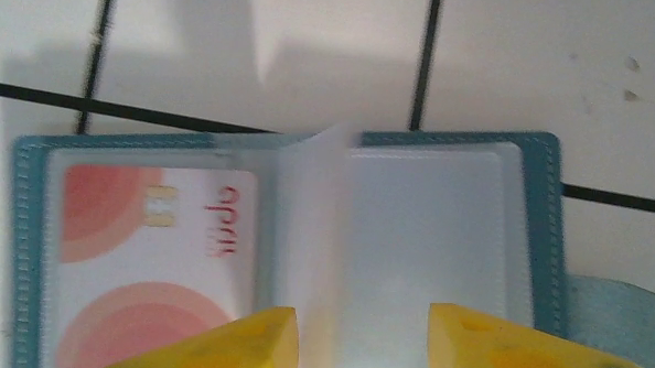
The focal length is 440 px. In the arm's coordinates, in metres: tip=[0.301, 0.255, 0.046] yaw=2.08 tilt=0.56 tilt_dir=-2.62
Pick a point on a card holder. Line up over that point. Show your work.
Card holder: pixel (543, 230)
Spot straight below the gripper: (362, 302)
Error right in the picture ≈ 0.053 m
Error up in the picture ≈ 0.019 m
Picture right, in the arm's axes = (cos(yaw), sin(yaw)) = (cos(2.08), sin(2.08)) = (-0.487, 0.873)
Picture up, in the arm's axes = (-sin(yaw), cos(yaw)) = (-0.873, -0.487)
Move = error right * picture right + error up * picture up = 0.053 * (-0.487, 0.873) + 0.019 * (-0.873, -0.487) = (-0.042, 0.037) m
Goal = tip + move = (0.301, 0.255) + (-0.042, 0.037) = (0.259, 0.292) m
Length of the move = sqrt((-0.042)^2 + 0.037^2) = 0.056 m
Already lined up (within 0.02 m)? 0.056 >= 0.02, so no
